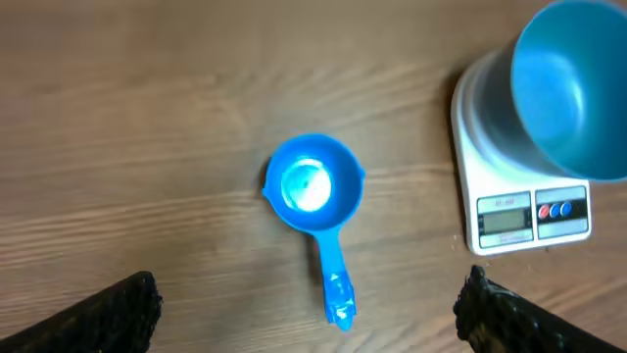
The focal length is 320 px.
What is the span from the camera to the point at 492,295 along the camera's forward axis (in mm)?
83

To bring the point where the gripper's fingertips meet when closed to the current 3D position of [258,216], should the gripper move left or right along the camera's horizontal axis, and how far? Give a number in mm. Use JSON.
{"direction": "left", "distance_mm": 57}

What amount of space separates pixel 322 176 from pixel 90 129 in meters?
0.239

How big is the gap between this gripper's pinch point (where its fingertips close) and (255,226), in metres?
0.239

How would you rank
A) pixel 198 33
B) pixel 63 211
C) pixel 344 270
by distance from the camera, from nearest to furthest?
pixel 344 270 < pixel 63 211 < pixel 198 33

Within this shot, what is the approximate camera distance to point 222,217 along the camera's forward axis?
0.323 metres

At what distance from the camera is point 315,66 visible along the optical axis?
14.20 inches

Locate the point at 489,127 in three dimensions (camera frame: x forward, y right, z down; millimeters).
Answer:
(314, 173, -49)

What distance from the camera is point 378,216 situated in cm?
34.7

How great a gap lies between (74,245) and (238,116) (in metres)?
0.200

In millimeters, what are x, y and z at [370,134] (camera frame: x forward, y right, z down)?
(359, 63, -48)

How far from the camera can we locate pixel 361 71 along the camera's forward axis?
0.368m

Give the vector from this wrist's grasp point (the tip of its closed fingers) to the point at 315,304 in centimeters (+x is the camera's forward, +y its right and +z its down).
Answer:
(22.9, 0.3, 9.6)

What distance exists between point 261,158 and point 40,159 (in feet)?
0.694

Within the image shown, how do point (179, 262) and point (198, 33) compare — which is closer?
point (179, 262)

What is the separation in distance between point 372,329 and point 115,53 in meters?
0.395

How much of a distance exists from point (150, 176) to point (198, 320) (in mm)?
149

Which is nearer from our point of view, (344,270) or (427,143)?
(344,270)

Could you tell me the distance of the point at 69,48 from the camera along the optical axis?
0.324m

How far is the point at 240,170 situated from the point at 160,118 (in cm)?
9.8

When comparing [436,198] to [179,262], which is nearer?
[179,262]

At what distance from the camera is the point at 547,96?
13.80 inches

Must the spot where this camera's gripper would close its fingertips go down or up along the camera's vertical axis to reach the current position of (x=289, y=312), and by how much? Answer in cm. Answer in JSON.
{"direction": "down", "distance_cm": 10.2}

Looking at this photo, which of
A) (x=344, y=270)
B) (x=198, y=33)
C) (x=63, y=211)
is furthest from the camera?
(x=198, y=33)

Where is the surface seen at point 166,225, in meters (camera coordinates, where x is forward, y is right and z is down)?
(0.313, -0.146, 0.047)

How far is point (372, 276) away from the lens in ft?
1.106

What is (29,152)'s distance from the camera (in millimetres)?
305
